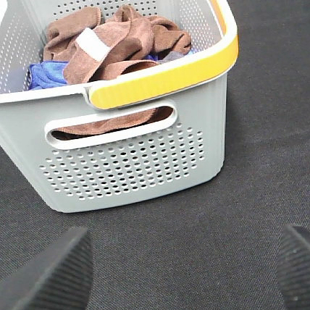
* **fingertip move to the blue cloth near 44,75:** 18.6 centimetres to the left, then 0.4 centimetres up, then 40.4 centimetres forward
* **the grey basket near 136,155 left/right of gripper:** Left
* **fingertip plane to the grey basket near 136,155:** 25.1 centimetres
